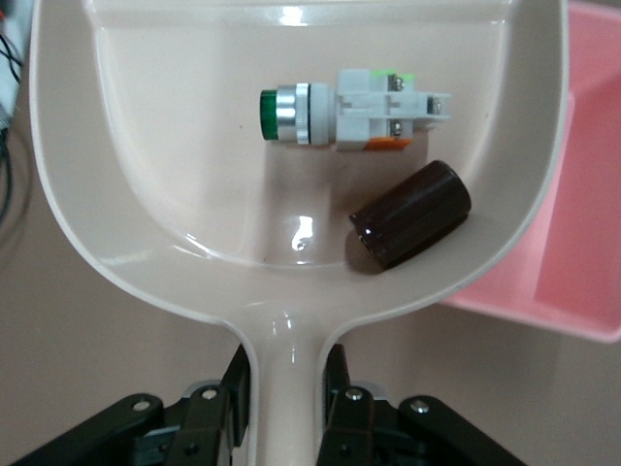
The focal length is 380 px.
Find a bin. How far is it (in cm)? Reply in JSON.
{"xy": [583, 214], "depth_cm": 32.1}
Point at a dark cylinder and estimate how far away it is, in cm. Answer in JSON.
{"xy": [412, 214], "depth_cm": 17.5}
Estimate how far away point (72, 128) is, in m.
0.176
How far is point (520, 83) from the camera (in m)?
0.182
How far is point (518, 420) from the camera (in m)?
0.365
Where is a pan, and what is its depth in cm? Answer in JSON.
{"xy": [146, 146], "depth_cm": 20.3}
